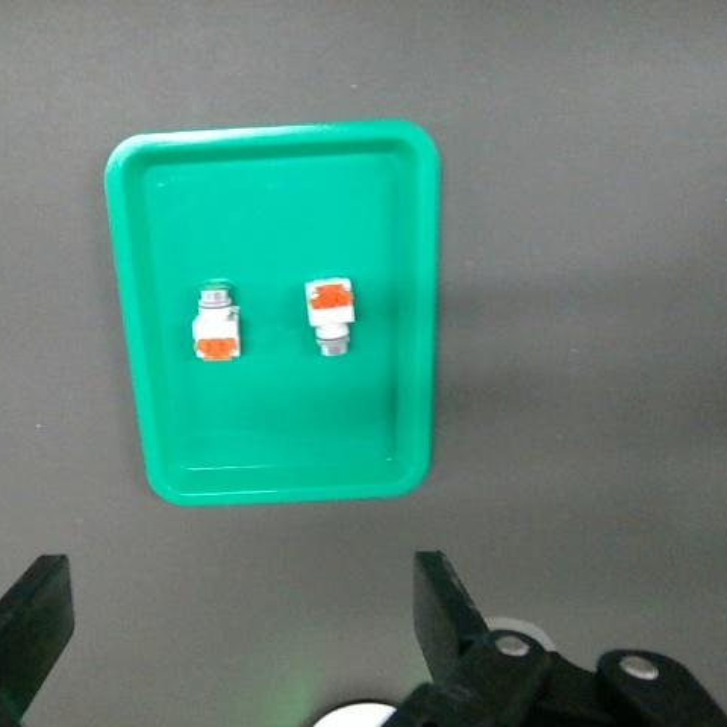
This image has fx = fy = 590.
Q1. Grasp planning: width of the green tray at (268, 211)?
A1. approximately 26.4 cm

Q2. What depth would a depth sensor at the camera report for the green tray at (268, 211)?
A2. approximately 49.6 cm

